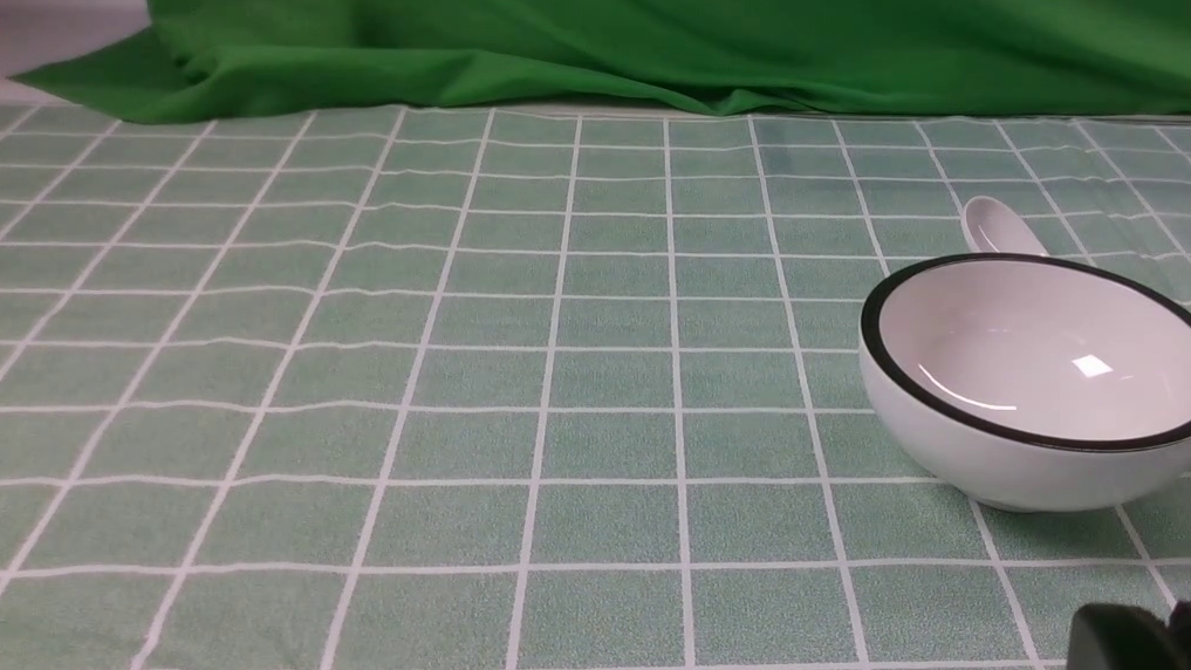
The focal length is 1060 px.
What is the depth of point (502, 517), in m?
0.330
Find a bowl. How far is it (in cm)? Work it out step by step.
Location: (1051, 381)
Endpoints: (873, 288), (1190, 465)
Size in the image = √((1190 - 873)² + (465 - 288)²) = 363 px
True size ≈ 11.4 cm
Depth = focal length × true size / size in the image = 1060 × 11.4 / 363 = 33.3 cm
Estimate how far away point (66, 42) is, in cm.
63.2
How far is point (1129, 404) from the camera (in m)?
0.346
